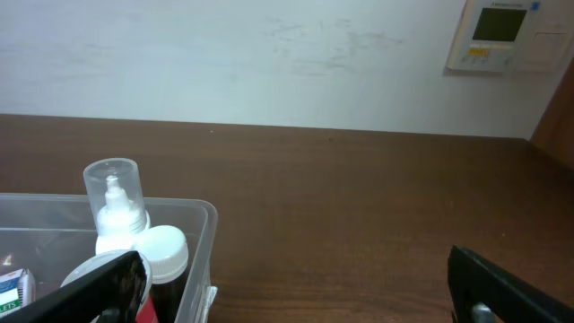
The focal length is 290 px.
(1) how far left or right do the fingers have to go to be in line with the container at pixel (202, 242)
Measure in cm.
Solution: 5.5 to the left
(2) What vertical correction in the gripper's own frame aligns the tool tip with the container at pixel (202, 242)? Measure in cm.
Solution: 5.9 down
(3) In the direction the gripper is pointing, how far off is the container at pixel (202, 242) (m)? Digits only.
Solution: 0.081
